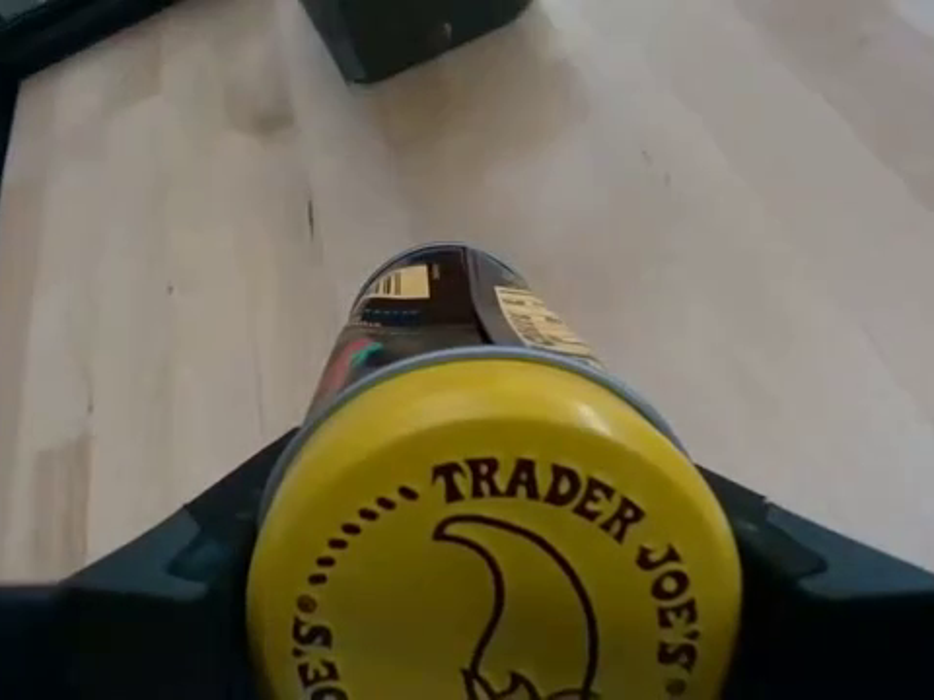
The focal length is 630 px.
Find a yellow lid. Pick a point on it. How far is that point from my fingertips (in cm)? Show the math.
Where the fingertips would meet: pixel (445, 458), depth: about 10.9 cm
Yellow lid: pixel (497, 553), depth: about 5.7 cm
Ahead = object depth - fingertip depth = 5.7 - 10.9 = -5.2 cm
Right of the fingertips: about 0.0 cm
Down from the fingertips: about 0.0 cm
Total distance = sqrt(ahead^2 + right^2 + down^2) = sqrt((-5.2)^2 + 0.0^2 + 0.0^2) = 5.2 cm
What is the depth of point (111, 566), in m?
0.061
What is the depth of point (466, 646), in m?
0.060
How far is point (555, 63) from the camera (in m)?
0.335
